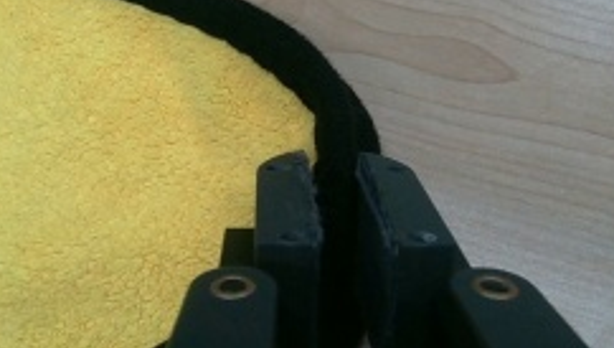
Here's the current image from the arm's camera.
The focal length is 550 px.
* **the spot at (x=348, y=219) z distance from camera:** 9 cm
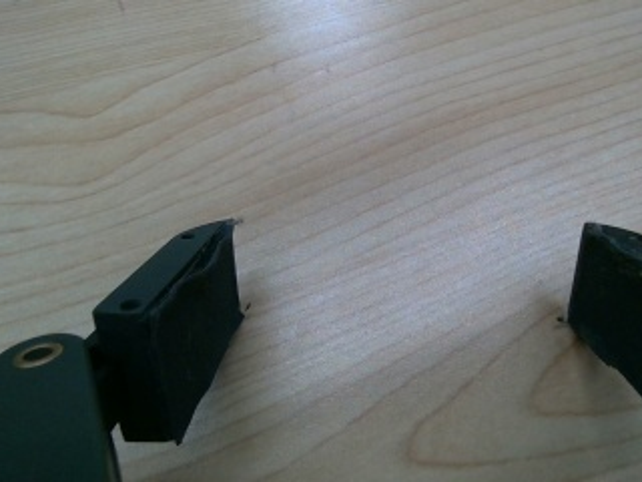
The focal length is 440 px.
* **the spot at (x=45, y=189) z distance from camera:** 13 cm
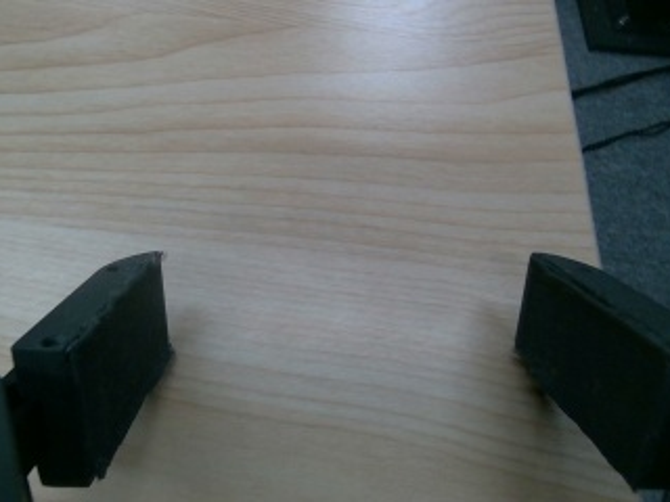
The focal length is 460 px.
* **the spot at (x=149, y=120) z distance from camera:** 13 cm
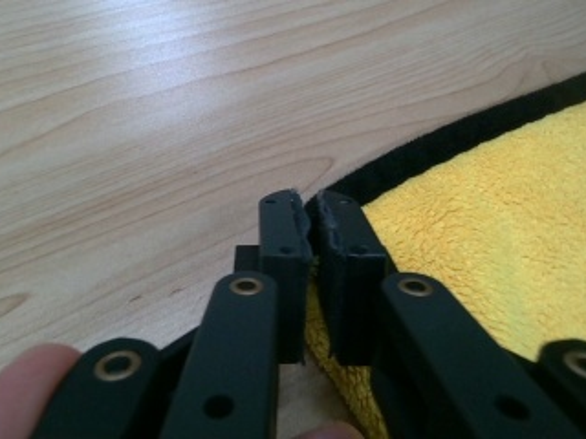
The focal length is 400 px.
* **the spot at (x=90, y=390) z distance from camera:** 5 cm
